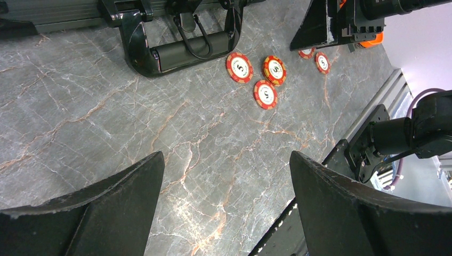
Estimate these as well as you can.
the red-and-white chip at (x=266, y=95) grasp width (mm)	39
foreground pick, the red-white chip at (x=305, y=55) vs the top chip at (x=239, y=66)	top chip
